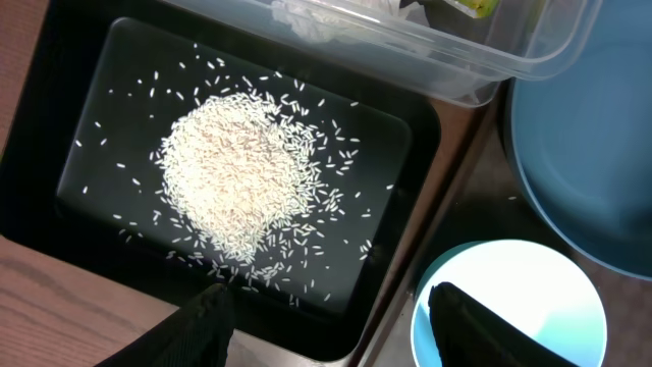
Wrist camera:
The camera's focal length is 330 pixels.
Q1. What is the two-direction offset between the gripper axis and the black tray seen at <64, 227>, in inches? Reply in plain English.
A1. The in-plane displacement from the gripper axis to the black tray seen at <64, 227> amounts to 8.3 in to the left and 2.9 in down.

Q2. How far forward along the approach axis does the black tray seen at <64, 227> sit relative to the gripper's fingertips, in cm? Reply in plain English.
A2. The remaining forward travel before the fingers are even with the black tray seen at <64, 227> is 14.9 cm.

